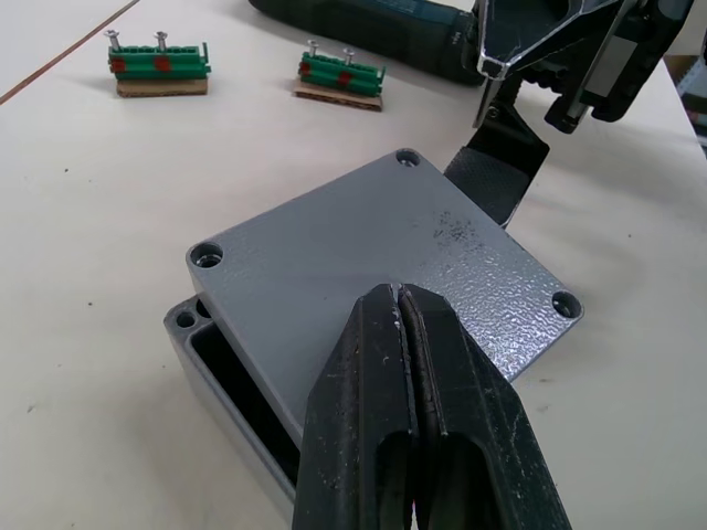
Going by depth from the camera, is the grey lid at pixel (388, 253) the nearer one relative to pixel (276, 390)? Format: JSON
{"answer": false}
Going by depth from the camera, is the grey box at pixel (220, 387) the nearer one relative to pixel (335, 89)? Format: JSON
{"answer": true}
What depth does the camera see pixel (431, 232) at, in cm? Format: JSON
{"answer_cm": 12.3}
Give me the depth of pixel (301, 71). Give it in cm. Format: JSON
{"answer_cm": 23.9}
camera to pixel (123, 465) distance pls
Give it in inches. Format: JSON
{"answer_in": 4.9}
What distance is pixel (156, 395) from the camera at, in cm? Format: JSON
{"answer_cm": 13.7}
